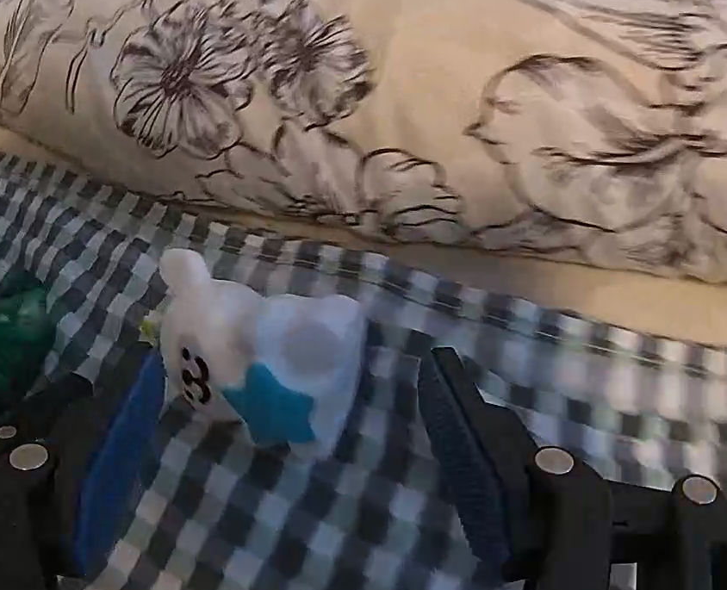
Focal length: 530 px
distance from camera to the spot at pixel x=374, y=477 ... 14.7 centimeters.
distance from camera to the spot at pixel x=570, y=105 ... 13.5 centimeters.
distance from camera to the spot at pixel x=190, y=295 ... 14.4 centimeters.
